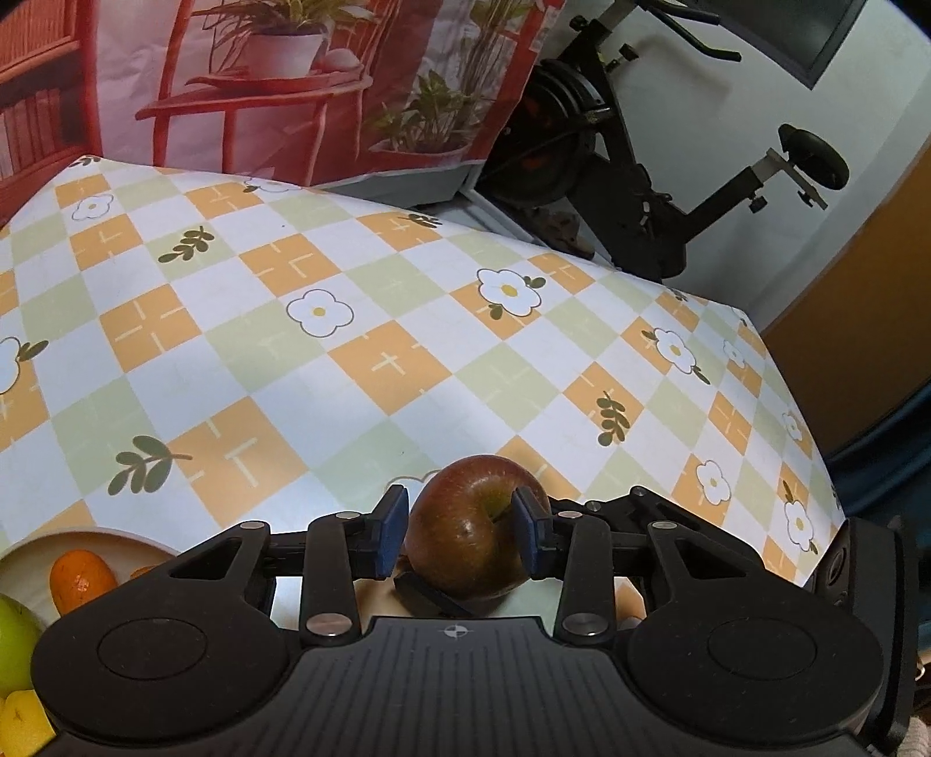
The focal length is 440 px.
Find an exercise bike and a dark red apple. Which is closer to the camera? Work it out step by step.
Exercise bike: at (544, 159), depth ≈ 114.8 cm
Dark red apple: at (460, 545), depth ≈ 15.3 cm
Comparison: 15.3 < 114.8
Answer: dark red apple
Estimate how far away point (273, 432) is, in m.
0.213
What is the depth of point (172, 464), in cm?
18.3
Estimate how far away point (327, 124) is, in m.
0.704
